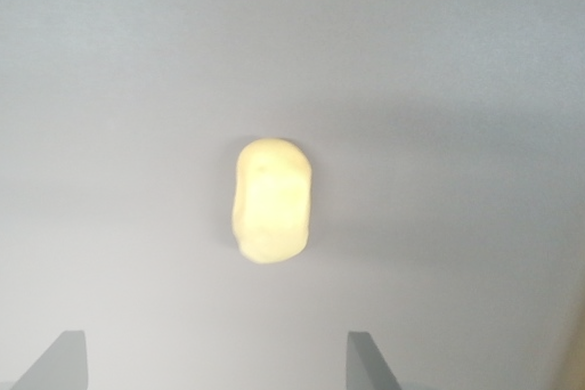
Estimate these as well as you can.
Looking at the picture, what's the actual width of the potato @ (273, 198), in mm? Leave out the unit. 50
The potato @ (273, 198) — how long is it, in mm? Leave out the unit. 83
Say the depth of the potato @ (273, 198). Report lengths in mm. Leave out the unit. 283
